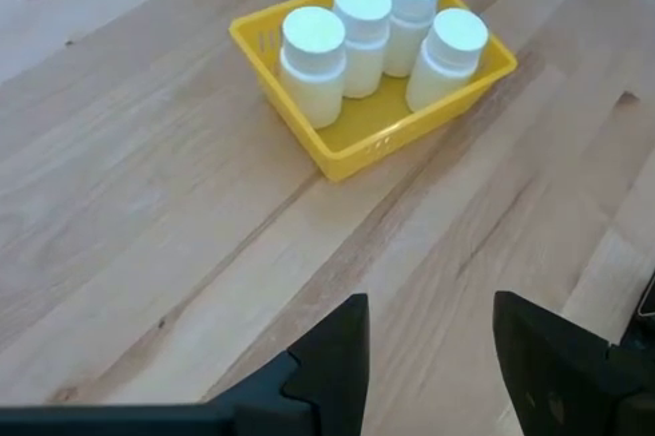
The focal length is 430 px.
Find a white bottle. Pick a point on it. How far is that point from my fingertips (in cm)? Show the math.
Where the fingertips would meet: at (428, 306), depth ≈ 11.0 cm
White bottle: at (457, 38), depth ≈ 26.4 cm
Forward = object depth - fingertip depth = 26.4 - 11.0 = 15.4 cm
Right of the fingertips ≈ 3.2 cm
Down from the fingertips ≈ -13.7 cm
Distance = sqrt(forward^2 + right^2 + down^2) = sqrt(15.4^2 + 3.2^2 + (-13.7)^2) = 20.9 cm
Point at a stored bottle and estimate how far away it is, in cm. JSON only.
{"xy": [353, 7], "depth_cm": 25.7}
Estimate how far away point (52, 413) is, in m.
0.04
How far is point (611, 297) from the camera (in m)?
0.30
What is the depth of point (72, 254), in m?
0.25
